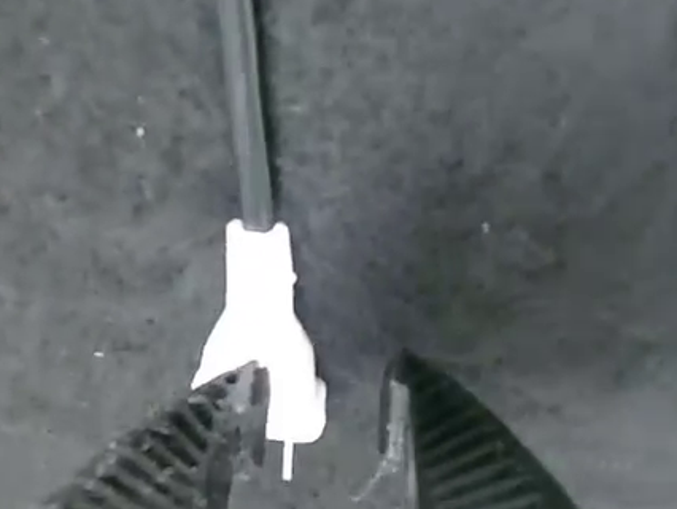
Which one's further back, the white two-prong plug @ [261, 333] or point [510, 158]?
the white two-prong plug @ [261, 333]
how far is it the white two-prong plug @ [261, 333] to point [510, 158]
approximately 5.2 cm
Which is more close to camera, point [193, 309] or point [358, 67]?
point [358, 67]
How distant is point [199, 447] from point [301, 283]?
approximately 3.1 cm
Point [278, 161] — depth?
approximately 10.5 cm
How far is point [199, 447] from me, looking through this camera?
approximately 10.4 cm
